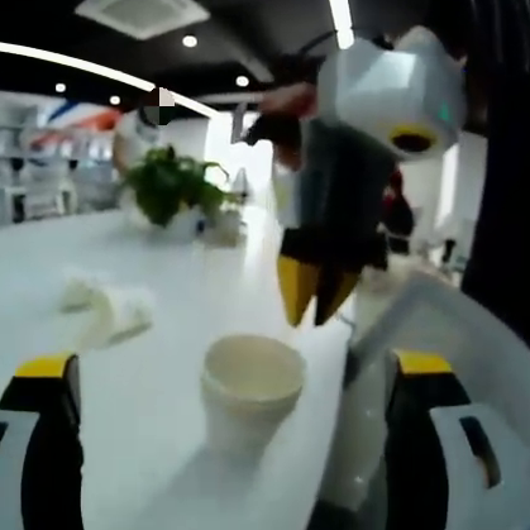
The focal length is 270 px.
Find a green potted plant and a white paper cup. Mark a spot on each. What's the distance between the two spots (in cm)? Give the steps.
Green potted plant: at (167, 184), depth: about 76.3 cm
White paper cup: at (252, 380), depth: about 18.8 cm
Offset across the image: about 33.6 cm
Depth offset = 76.3 - 18.8 = 57.5 cm
Total distance = sqrt(offset across the image^2 + depth offset^2) = sqrt(33.6^2 + 57.5^2) = 66.6 cm
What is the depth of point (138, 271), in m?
0.592
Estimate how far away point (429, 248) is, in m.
3.691
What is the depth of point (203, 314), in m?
0.440
